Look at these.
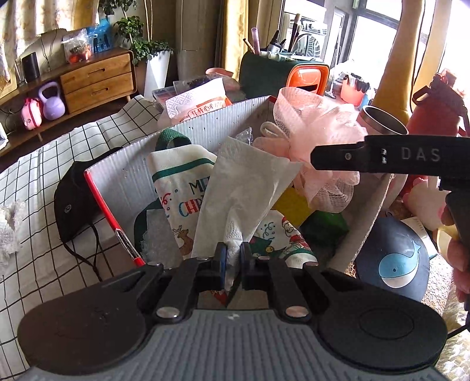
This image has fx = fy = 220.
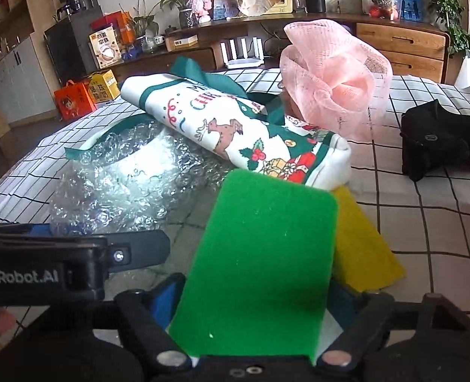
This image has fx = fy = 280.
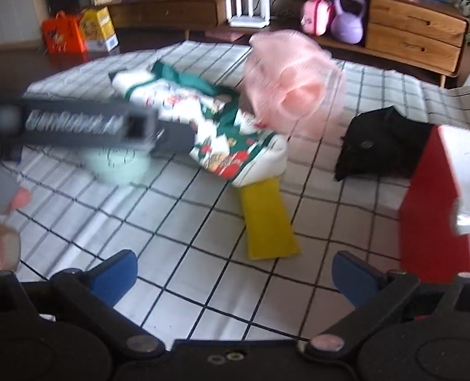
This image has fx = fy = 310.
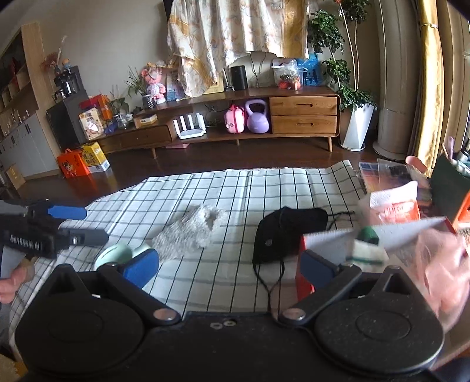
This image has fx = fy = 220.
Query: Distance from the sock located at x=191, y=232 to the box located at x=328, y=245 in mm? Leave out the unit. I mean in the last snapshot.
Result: 268
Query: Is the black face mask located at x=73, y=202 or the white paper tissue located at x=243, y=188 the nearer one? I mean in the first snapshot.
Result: white paper tissue
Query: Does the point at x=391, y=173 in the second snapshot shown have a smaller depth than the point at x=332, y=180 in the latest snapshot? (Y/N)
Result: Y
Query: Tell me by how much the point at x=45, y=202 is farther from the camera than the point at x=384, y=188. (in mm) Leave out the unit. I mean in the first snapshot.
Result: 74
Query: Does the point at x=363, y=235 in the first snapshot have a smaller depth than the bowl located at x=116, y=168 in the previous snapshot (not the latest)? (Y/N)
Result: Y
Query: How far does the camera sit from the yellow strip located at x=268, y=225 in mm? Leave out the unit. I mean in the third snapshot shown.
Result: 272
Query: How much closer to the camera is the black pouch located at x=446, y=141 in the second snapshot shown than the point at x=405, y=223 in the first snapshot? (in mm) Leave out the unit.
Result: 68
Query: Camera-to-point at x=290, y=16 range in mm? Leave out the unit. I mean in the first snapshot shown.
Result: 1230
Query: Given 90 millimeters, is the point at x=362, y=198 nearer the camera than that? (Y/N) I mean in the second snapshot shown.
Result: N
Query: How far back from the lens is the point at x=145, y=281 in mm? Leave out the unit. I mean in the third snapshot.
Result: 253
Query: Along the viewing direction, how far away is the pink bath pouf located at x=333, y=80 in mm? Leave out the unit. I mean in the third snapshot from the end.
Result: 235
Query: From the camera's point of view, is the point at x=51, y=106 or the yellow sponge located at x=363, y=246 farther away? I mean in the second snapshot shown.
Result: point at x=51, y=106
